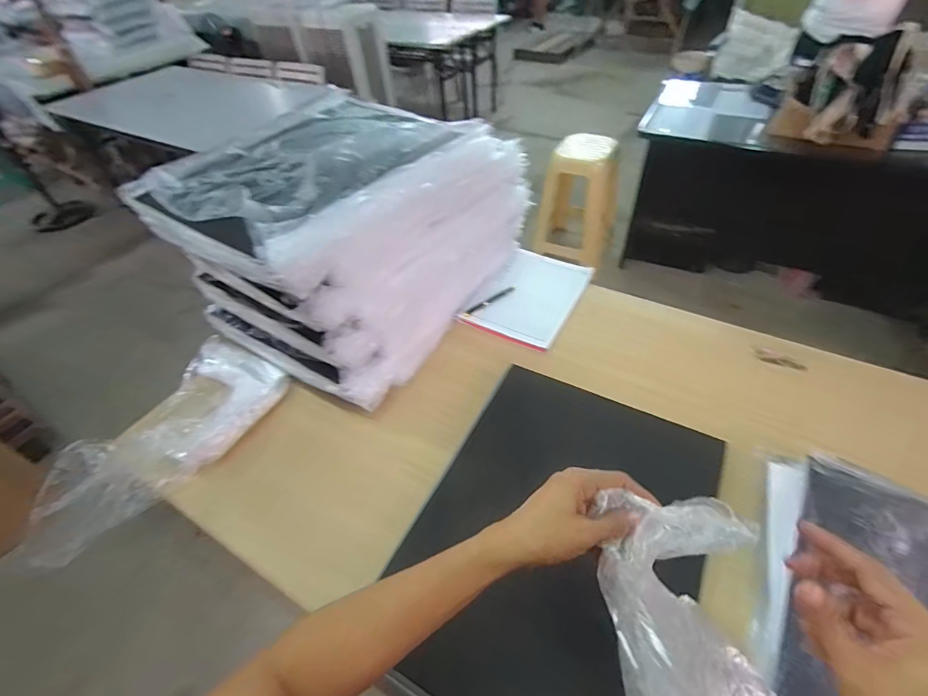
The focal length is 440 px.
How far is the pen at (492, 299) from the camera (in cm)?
97.7
